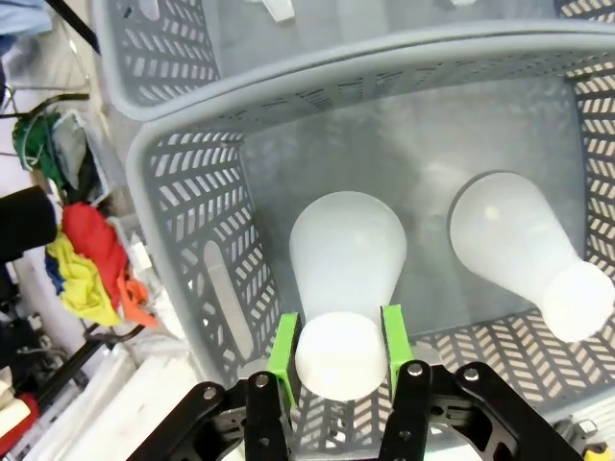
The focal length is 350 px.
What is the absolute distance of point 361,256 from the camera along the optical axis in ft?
0.604

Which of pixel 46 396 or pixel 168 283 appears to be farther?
pixel 46 396

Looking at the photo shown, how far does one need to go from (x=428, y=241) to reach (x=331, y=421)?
0.155 metres

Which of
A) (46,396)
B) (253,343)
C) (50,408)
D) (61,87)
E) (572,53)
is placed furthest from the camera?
(50,408)

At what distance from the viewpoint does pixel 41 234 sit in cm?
96.3

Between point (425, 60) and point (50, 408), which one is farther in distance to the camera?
point (50, 408)

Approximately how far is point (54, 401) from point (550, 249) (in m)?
2.355

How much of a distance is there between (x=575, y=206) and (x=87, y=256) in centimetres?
138.5

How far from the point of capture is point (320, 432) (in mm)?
211

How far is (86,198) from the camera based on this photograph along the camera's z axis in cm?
116.0

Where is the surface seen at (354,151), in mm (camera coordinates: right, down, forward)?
(33, -63, 253)

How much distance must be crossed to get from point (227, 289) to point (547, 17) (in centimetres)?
31.7

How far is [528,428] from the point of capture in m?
0.068

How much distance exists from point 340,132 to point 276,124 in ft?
0.156

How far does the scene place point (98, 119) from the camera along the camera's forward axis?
1.198 m

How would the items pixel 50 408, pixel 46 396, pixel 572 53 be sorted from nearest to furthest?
pixel 572 53, pixel 46 396, pixel 50 408

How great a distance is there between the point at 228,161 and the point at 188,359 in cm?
145.7

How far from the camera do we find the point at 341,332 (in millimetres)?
127

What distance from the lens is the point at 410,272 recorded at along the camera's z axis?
27.7 cm

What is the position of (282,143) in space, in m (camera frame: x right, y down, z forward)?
(-0.021, -0.070, 0.258)

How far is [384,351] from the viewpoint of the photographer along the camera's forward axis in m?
0.128

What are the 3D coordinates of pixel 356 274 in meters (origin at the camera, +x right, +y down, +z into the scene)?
(0.023, 0.019, 0.170)

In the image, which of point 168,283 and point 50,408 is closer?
point 168,283
